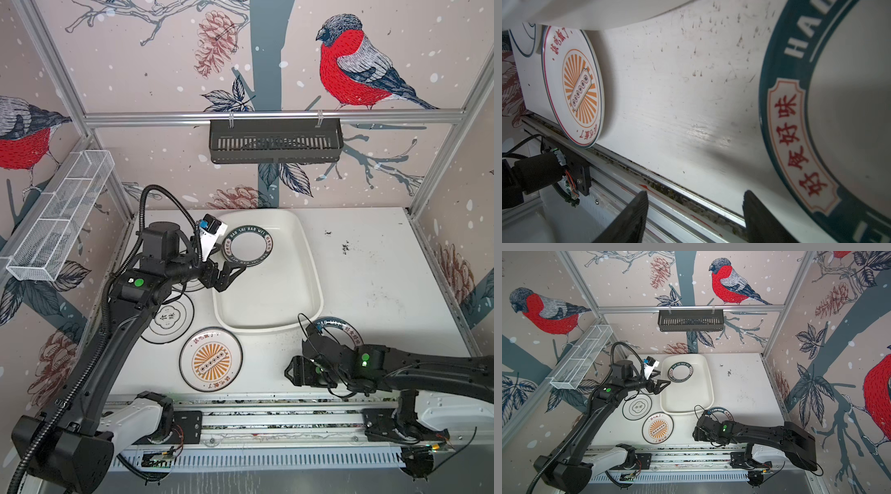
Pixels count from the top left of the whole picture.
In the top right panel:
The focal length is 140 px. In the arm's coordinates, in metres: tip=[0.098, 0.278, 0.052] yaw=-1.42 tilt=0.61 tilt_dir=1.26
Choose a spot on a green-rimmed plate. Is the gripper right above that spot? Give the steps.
Green-rimmed plate: pixel (797, 130)
Spot straight below the gripper: (716, 169)
Gap right in the picture ~ 0.054 m
Gap up in the picture ~ 0.045 m
Picture right, in the arm's axes = (cos(yaw), sin(yaw)) = (cos(-1.42), sin(-1.42)) = (0.150, -0.989)
Picture up, in the arm's axes = (-sin(yaw), cos(yaw)) = (0.989, 0.150)
Move = gap right * picture right + gap up * picture up = 0.054 * (0.150, -0.989) + 0.045 * (0.989, 0.150) = (0.053, -0.047) m
Target = tip + move = (0.098, 0.278) + (0.053, -0.047) = (0.151, 0.231) m
Length of the move = sqrt(0.053**2 + (-0.047)**2) = 0.071 m
Lined up (within 0.02 m)? 0.071 >= 0.02, so no
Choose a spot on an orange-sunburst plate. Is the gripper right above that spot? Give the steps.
Orange-sunburst plate: pixel (573, 86)
Spot straight below the gripper: (716, 169)
Gap right in the picture ~ -0.239 m
Gap up in the picture ~ 0.074 m
Picture right, in the arm's axes = (cos(yaw), sin(yaw)) = (cos(-1.42), sin(-1.42)) = (0.150, -0.989)
Picture up, in the arm's axes = (-sin(yaw), cos(yaw)) = (0.989, 0.150)
Move = gap right * picture right + gap up * picture up = -0.239 * (0.150, -0.989) + 0.074 * (0.989, 0.150) = (0.037, 0.247) m
Target = tip + move = (0.098, 0.278) + (0.037, 0.247) = (0.135, 0.525) m
Length of the move = sqrt(0.037**2 + 0.247**2) = 0.250 m
Lined up (within 0.02 m)? 0.250 >= 0.02, so no
